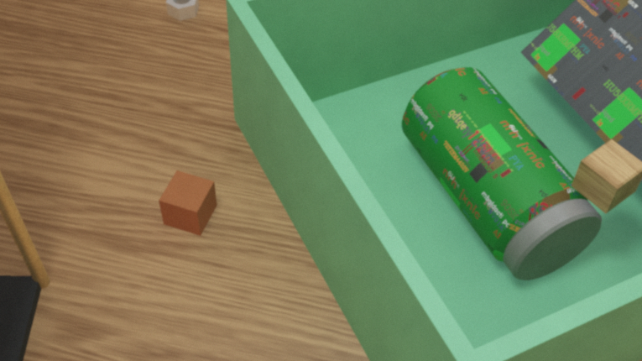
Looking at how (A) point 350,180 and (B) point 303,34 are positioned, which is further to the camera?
(B) point 303,34

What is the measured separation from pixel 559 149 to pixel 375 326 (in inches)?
9.43

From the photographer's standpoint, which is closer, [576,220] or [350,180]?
[350,180]

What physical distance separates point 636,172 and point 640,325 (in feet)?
0.30

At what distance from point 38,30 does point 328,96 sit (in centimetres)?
26.5

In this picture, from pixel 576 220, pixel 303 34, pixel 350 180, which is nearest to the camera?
pixel 350 180

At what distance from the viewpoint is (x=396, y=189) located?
56.3 centimetres

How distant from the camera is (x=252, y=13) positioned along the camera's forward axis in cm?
50.1

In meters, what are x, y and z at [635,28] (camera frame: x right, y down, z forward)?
(0.224, -0.108, 0.544)

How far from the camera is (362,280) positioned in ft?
1.45

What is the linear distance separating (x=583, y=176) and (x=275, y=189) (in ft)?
0.70

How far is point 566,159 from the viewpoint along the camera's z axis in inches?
23.12

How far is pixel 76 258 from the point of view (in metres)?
0.52

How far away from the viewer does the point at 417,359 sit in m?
0.40

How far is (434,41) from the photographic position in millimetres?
629

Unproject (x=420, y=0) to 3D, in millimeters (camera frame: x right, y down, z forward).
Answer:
(76, -138, 585)

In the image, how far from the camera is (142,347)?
479mm
